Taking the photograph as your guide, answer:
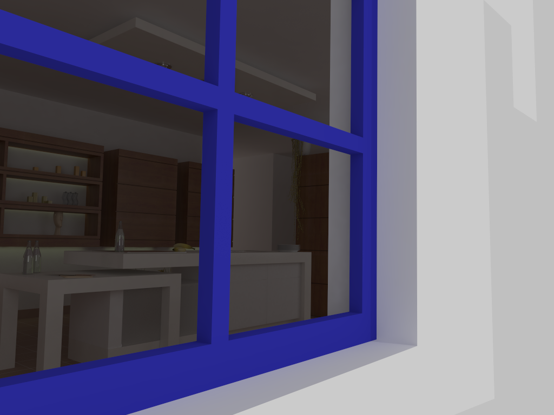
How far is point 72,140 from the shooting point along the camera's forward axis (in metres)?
5.80

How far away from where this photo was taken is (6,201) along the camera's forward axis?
4860 millimetres

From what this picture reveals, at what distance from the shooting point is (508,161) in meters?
1.43

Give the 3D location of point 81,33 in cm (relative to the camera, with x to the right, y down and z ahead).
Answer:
(-153, -136, 375)

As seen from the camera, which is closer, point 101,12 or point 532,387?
point 532,387

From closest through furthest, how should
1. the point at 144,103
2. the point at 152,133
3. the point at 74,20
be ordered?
1. the point at 74,20
2. the point at 144,103
3. the point at 152,133

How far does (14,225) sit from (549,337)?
203 inches

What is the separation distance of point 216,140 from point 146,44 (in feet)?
10.8

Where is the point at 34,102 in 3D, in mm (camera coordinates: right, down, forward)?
(-2760, -1194, 5470)

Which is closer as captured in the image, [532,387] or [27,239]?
[532,387]

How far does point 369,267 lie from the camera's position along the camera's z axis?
93cm

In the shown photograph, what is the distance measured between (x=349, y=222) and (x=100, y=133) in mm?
5703

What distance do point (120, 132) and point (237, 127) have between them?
1.57 metres

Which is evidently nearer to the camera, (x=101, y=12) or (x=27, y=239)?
(x=101, y=12)

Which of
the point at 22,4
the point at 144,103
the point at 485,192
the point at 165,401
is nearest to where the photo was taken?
the point at 165,401

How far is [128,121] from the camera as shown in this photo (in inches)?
252

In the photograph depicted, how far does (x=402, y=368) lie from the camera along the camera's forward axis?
84 centimetres

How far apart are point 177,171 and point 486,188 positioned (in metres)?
5.96

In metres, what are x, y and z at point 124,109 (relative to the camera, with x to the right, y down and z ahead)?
(-1.89, -1.21, 5.93)

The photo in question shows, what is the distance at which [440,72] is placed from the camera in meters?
1.03

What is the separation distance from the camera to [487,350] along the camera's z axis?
3.99 ft

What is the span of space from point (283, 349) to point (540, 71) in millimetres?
1654

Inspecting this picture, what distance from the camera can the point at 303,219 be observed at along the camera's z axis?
603 centimetres
